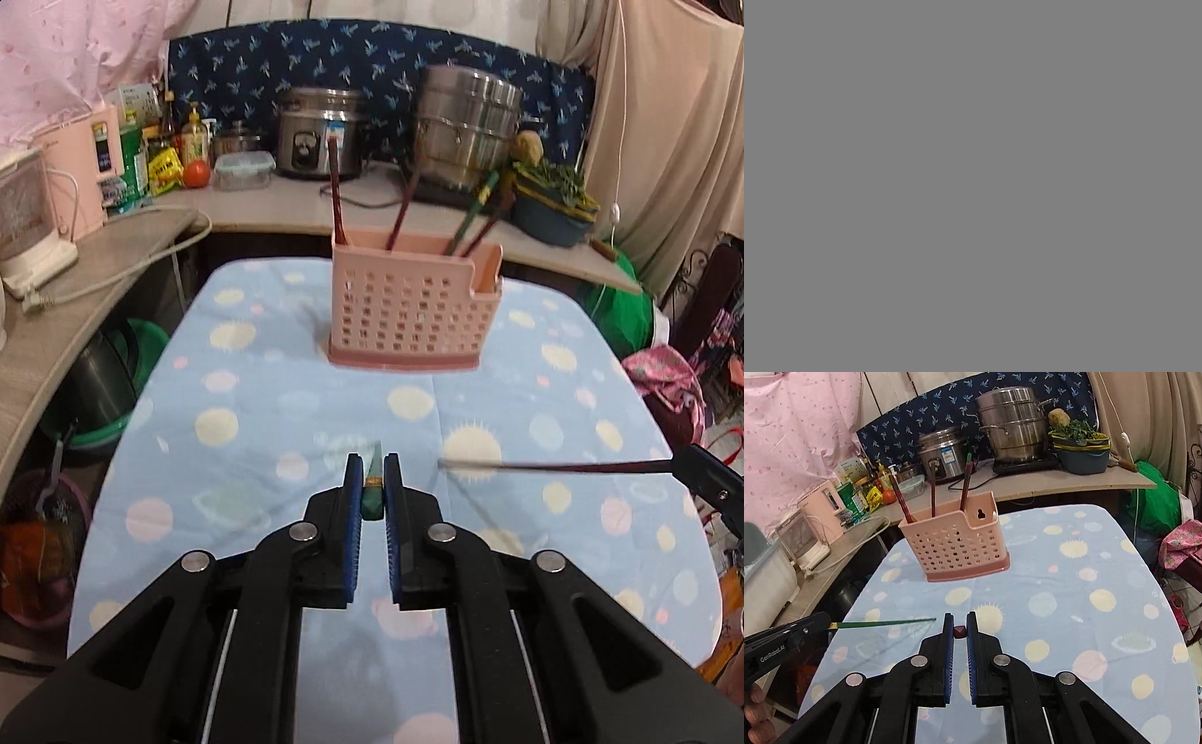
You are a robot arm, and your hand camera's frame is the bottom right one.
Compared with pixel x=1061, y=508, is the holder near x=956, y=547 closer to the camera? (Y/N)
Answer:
Y
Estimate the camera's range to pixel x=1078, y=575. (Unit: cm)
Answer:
34.3 cm
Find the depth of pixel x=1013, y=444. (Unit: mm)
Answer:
726 mm
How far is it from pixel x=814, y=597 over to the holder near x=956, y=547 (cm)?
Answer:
40.8 cm
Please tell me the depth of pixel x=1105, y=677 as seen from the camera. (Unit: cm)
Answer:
19.3 cm
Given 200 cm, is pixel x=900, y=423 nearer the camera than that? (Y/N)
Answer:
Y
